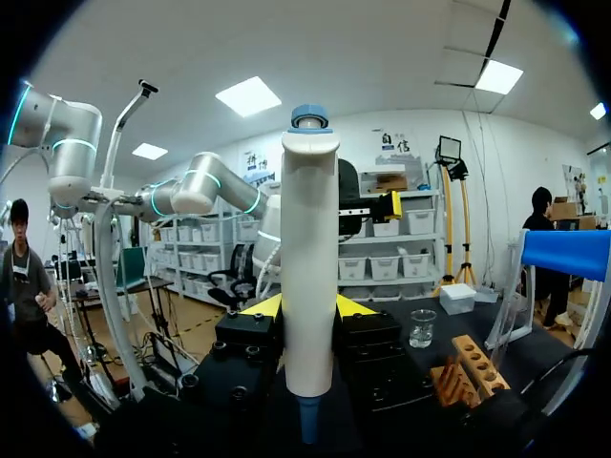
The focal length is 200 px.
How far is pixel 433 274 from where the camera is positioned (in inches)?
67.44

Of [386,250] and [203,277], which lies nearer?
[386,250]

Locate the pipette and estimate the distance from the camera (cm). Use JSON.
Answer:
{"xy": [309, 276], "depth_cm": 7.8}

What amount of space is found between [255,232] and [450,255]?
79.66 inches

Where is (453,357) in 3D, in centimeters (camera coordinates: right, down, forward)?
(31.6, 29.4, 27.9)

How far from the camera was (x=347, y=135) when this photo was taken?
8.123 ft

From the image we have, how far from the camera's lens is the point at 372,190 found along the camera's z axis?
190.5cm

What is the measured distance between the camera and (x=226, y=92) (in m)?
1.758

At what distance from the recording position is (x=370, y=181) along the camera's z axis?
2181 millimetres

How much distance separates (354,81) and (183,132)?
259.5 cm

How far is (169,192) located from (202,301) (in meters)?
2.805

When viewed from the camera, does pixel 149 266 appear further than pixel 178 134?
Yes

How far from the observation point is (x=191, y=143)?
2.920 m

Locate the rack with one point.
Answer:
[468, 367]

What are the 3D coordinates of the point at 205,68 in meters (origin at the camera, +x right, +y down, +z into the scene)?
(-1.028, -1.531, 1.351)

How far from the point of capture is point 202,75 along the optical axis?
145.5 centimetres

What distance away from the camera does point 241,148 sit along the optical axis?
3043 mm

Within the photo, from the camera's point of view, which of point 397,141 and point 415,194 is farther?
point 397,141

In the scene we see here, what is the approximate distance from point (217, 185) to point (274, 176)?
7.642ft

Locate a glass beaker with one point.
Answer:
(421,327)
